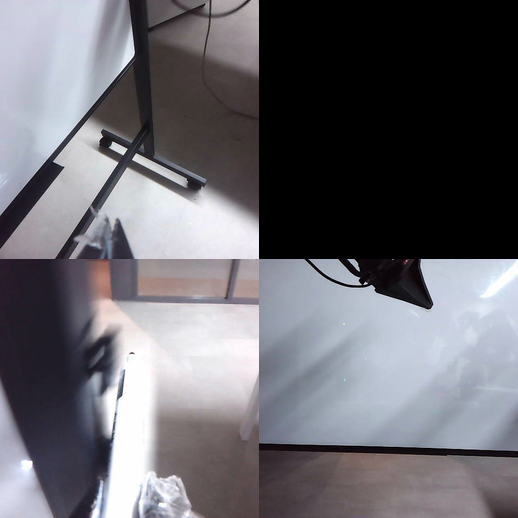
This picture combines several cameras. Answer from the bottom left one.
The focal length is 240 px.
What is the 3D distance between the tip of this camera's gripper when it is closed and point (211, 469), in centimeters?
111.8

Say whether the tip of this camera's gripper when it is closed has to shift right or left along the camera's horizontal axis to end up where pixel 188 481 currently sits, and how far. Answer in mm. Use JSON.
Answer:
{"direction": "right", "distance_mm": 259}

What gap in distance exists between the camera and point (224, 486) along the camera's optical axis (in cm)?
103.1

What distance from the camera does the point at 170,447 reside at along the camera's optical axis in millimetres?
1196

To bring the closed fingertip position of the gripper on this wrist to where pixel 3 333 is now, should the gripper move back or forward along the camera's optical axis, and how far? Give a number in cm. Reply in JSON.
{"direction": "back", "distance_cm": 2.1}

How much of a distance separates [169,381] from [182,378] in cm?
9.6

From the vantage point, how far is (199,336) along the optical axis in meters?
2.09

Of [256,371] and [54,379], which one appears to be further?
[256,371]

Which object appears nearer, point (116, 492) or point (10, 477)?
point (116, 492)

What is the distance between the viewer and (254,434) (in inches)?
48.50

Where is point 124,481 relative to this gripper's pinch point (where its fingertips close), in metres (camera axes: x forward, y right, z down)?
(-0.014, 0.001, -0.006)

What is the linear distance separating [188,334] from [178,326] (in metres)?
0.17

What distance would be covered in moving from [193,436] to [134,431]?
1.22m

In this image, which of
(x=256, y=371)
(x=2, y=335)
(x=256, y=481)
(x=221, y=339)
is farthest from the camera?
(x=221, y=339)

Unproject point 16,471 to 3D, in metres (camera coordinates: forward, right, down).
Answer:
(1.164, -0.515, 0.377)

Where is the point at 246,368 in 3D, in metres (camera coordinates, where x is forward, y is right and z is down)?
(1.681, 0.823, -0.139)

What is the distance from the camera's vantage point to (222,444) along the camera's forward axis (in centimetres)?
119.1

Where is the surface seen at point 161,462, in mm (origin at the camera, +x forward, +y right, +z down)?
(1137, 150, 343)

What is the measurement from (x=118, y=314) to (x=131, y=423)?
247.0cm

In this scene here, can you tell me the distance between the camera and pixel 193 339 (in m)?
2.03

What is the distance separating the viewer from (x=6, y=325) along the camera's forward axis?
0.07 metres

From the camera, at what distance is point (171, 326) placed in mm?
2243

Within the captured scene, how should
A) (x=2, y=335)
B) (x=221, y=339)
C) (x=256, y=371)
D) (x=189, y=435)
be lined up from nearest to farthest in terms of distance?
(x=2, y=335), (x=189, y=435), (x=256, y=371), (x=221, y=339)

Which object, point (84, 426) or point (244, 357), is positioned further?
point (244, 357)

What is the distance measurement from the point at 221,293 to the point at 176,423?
6.281ft

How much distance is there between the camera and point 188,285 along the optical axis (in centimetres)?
257.4

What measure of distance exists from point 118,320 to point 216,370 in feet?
3.63
